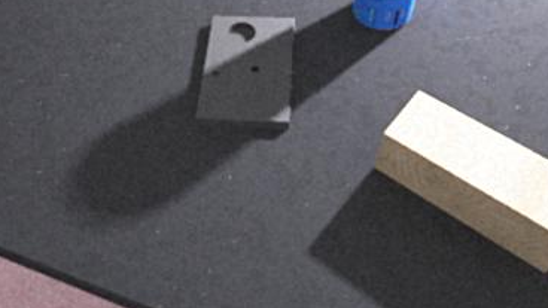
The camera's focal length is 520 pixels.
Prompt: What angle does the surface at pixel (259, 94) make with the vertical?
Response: approx. 90 degrees

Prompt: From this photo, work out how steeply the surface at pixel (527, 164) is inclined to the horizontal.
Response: approx. 0 degrees

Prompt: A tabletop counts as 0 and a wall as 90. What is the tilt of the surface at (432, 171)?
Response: approx. 89 degrees

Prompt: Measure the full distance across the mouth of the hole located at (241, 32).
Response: approx. 1.0 inches

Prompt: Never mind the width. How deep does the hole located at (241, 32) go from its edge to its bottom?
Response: approx. 0.3 inches

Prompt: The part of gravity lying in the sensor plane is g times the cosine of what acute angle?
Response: approx. 57 degrees

